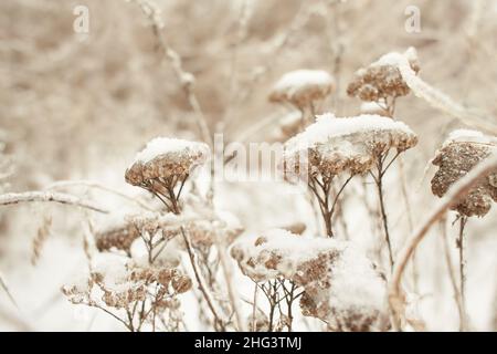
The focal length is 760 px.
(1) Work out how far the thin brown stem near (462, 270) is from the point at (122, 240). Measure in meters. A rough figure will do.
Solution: 0.25 meters
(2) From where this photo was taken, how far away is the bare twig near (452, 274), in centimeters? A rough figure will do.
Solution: 59 centimeters
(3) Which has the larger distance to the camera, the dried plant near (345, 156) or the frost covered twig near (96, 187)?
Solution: the frost covered twig
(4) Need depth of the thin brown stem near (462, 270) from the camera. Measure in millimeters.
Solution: 511 millimeters
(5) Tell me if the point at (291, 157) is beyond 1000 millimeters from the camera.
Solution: no
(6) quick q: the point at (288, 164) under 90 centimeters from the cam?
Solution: yes
